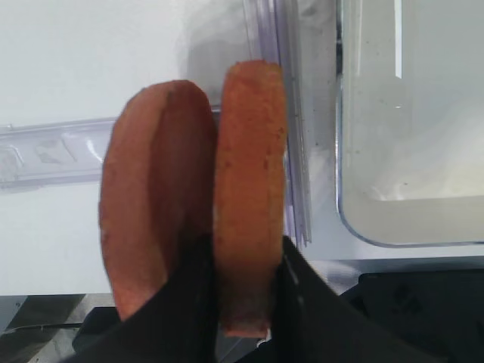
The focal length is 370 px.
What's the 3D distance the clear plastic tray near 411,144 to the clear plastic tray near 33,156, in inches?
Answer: 7.6
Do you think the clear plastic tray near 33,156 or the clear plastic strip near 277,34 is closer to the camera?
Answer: clear plastic strip
